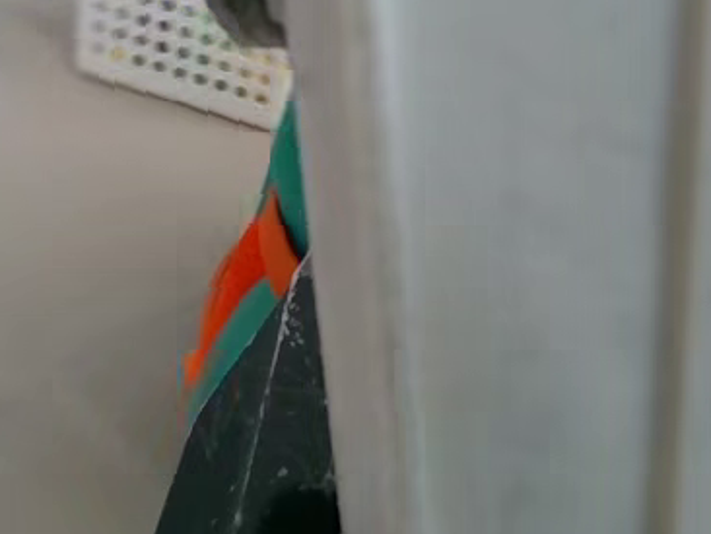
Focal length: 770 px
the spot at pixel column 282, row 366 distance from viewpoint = 7.0 cm
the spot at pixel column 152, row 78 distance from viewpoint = 55.1 cm
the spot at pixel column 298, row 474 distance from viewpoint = 6.4 cm
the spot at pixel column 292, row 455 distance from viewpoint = 6.5 cm
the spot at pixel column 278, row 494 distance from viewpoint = 6.3 cm
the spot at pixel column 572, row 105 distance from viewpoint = 5.3 cm
